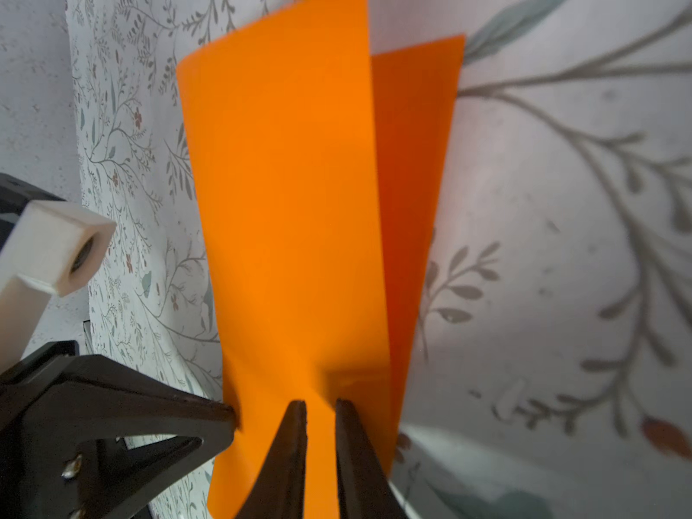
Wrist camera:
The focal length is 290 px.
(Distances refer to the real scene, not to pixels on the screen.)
The straight-line distance between the spot at pixel (206,405) and the spot at pixel (222,103) is 13.2 centimetres.
From the viewpoint of this photo, the spot at pixel (206,405) is 14.1 centimetres away.
The distance between the camera and the spot at pixel (524,426) comes out to 6.6 centimetres.
Of the spot at pixel (228,170) and the spot at pixel (575,468), the more distant from the viewpoint is the spot at pixel (228,170).
